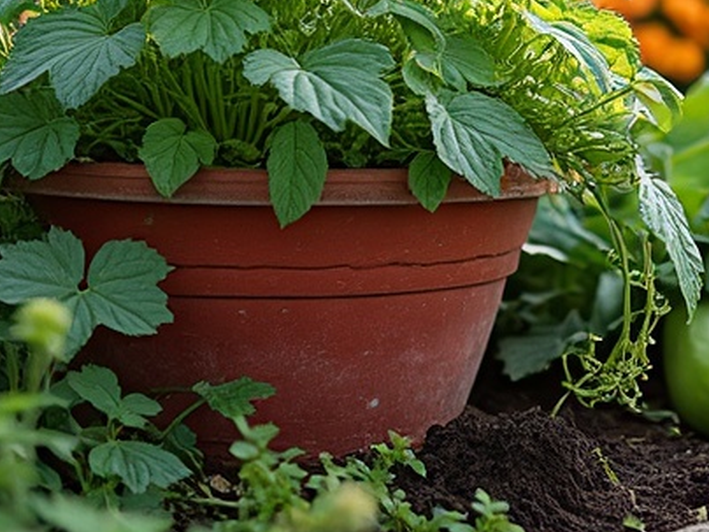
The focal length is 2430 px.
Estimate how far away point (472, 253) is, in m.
1.309
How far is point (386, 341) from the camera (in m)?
1.290
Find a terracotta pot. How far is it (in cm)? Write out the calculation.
Pixel: (306, 294)
Edge pixels: (14, 186), (494, 315)
Span in the image = sqrt((494 - 14)^2 + (315 - 186)^2) = 497 px
True span ≈ 26.0 cm
Depth = focal length * true span / span in the image = 2430 * 26.0 / 497 = 127.1 cm
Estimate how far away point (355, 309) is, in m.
1.277
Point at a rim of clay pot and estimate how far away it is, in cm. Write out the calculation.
Pixel: (255, 185)
Edge pixels: (7, 185), (551, 190)
Span in the image = sqrt((551 - 7)^2 + (190 - 185)^2) = 544 px
True span ≈ 28.0 cm
Depth = focal length * true span / span in the image = 2430 * 28.0 / 544 = 125.1 cm
